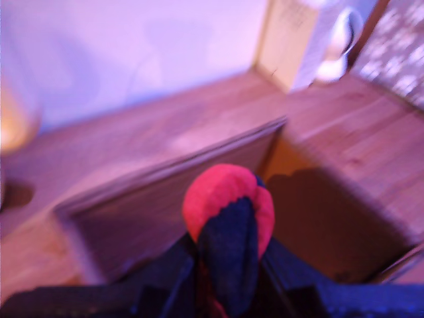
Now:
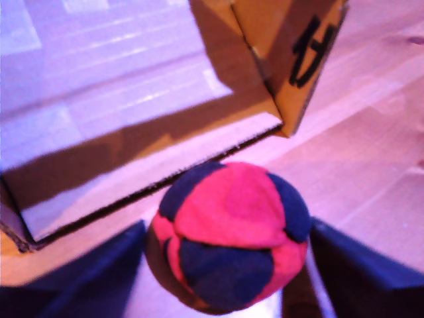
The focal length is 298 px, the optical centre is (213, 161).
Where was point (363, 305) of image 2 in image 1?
on the gripper
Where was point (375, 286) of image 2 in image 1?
on the gripper
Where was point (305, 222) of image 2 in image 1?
moved
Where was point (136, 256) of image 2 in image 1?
on the gripper
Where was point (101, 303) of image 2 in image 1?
on the gripper
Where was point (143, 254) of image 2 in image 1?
on the gripper
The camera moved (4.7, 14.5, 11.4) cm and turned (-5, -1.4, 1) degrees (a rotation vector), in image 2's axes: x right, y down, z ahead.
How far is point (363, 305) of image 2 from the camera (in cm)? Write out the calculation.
Match in image 1: it moves with the camera, so can't triangulate
Estimated depth ≈ 8.7 cm
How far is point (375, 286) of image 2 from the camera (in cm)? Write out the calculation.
Match in image 1: it moves with the camera, so can't triangulate
Estimated depth ≈ 8.0 cm
